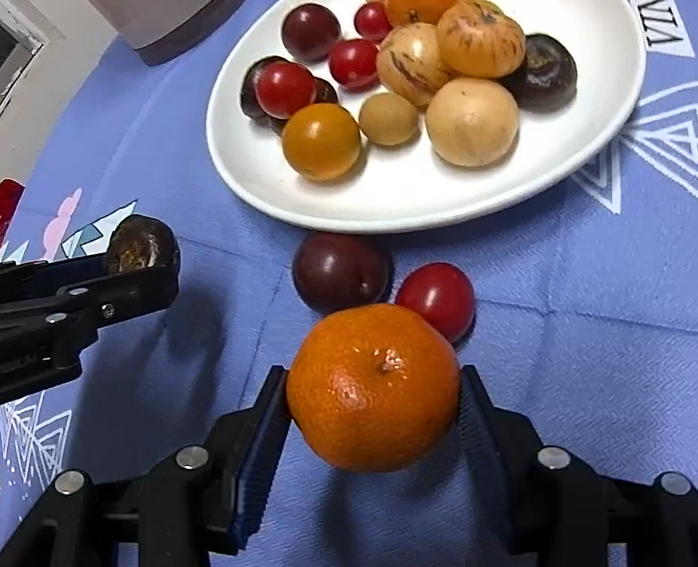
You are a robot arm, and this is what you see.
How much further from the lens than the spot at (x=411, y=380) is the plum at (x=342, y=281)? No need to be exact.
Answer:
7 centimetres
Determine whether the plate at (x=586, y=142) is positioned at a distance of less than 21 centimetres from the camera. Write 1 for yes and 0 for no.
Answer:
1
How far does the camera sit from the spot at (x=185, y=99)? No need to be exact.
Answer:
33 centimetres
